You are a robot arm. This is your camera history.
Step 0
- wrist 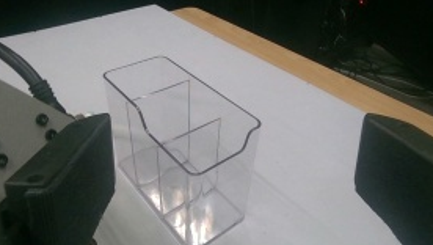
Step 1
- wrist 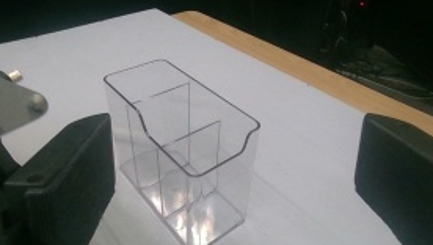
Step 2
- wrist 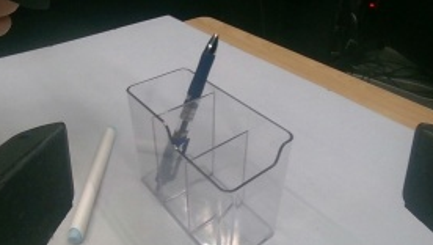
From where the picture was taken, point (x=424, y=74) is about 195 cm away.
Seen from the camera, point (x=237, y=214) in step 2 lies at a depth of 22 cm.
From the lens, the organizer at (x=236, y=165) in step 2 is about 27 cm away.
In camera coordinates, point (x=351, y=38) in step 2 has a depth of 198 cm.
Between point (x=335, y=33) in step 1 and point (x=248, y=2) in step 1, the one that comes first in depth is point (x=248, y=2) in step 1.
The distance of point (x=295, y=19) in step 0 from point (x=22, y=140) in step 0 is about 170 cm.
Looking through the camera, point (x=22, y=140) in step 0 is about 12 cm away.
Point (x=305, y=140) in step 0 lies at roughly 38 cm from the camera.
